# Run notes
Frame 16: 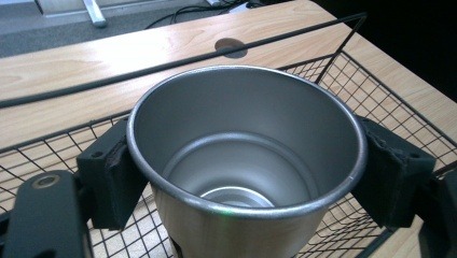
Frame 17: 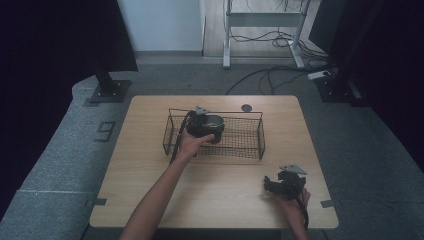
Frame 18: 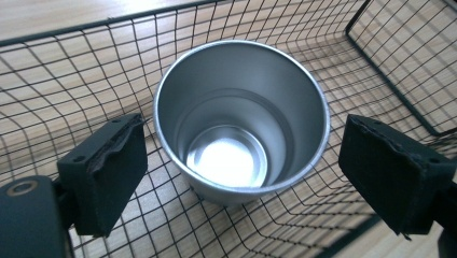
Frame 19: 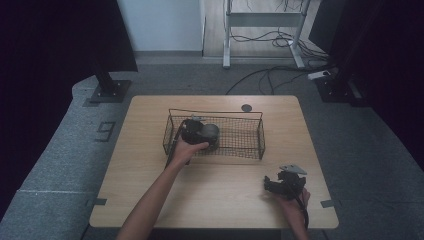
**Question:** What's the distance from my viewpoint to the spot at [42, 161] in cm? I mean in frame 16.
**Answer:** roughly 20.8 centimetres

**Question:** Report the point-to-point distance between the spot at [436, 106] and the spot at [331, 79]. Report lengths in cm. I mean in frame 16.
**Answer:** roughly 15.6 centimetres

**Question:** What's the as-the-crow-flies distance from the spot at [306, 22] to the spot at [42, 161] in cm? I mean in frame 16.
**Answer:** roughly 44.0 centimetres

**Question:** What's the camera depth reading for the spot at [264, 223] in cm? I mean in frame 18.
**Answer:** roughly 16.5 centimetres

